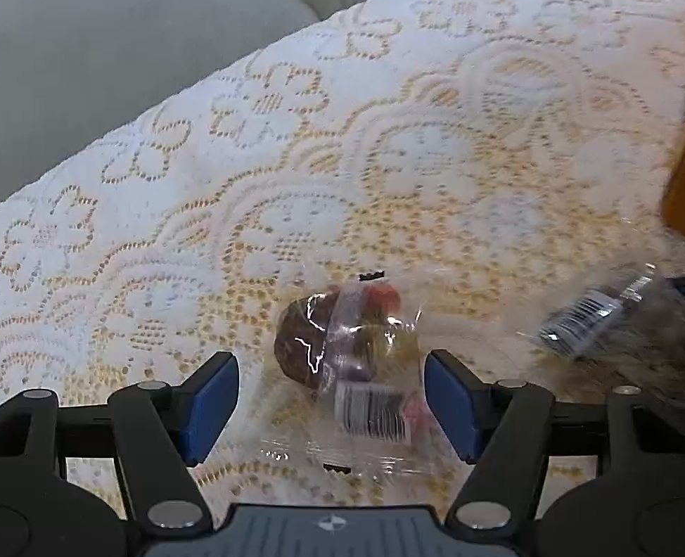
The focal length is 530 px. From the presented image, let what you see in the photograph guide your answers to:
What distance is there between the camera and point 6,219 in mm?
257

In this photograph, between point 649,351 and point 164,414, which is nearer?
point 164,414

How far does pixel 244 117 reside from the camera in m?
0.262

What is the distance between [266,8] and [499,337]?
30.3cm

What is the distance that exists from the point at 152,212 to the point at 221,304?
0.067m

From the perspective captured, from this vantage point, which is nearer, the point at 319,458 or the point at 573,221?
the point at 319,458

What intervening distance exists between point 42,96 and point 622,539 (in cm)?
41.0

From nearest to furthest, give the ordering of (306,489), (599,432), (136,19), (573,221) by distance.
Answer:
(599,432) → (306,489) → (573,221) → (136,19)

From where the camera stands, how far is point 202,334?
200 millimetres

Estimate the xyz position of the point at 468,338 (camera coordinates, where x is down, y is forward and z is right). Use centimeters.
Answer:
(2.1, 18.1, 4.4)

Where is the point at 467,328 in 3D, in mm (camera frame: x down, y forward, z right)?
(18, 183, 44)

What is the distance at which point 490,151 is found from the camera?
0.732 feet

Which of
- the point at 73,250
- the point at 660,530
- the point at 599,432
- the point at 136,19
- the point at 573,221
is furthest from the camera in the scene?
the point at 136,19

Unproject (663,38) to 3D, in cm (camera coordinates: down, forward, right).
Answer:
(-13.8, 24.5, 19.3)

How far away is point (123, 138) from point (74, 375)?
0.143 metres

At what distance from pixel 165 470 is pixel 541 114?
22.5cm

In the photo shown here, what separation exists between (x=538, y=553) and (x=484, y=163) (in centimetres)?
18.9

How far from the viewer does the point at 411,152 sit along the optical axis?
22.9 centimetres

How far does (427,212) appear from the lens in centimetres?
21.1

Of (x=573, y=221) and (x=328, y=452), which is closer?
(x=328, y=452)

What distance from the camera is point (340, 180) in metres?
0.228

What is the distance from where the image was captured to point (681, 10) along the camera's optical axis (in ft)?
0.844

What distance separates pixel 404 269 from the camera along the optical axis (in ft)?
0.653
